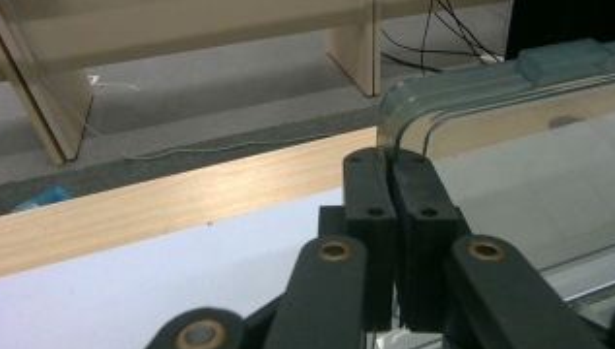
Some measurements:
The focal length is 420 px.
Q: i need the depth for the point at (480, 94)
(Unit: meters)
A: 0.097 meters or so.
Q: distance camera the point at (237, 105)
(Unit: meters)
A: 1.866 meters or so.
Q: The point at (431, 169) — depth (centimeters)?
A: Depth: 9.4 centimeters.
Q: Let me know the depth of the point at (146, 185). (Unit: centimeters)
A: Its depth is about 38.4 centimeters.
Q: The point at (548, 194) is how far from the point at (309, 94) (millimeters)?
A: Best guess: 1790 millimeters.
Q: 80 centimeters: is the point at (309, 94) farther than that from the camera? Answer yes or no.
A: yes
